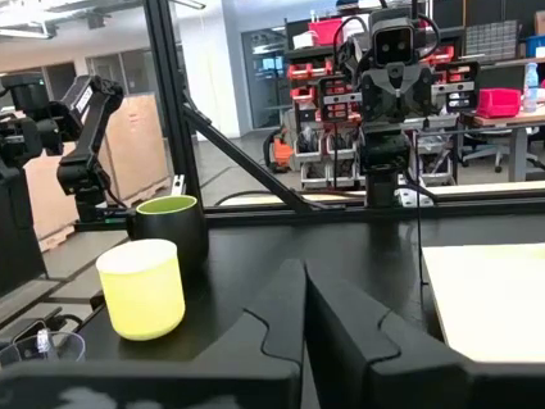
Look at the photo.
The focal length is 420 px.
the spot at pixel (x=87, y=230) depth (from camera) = 0.85 m
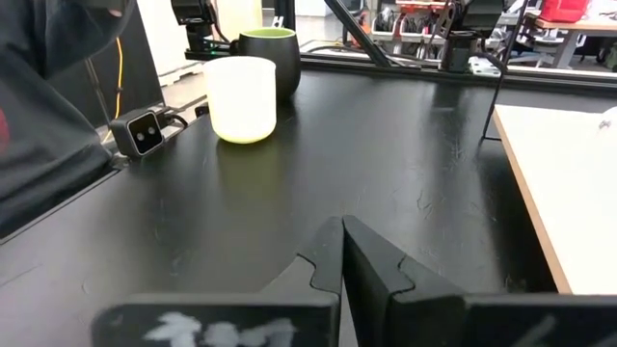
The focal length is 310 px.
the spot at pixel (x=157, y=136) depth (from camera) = 0.39 m
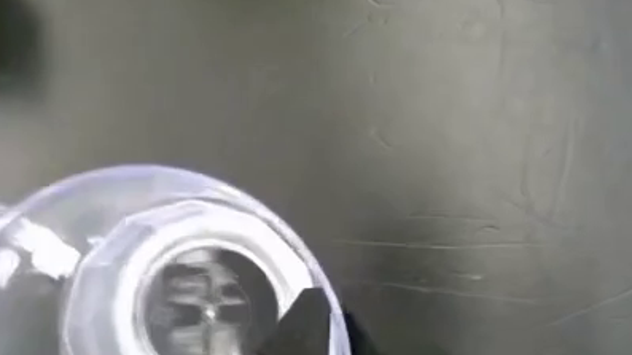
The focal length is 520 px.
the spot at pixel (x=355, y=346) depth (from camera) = 0.08 m
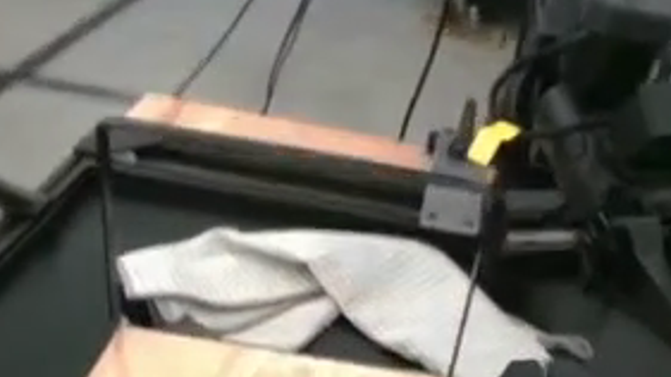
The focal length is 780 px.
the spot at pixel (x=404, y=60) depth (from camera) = 3.13 m
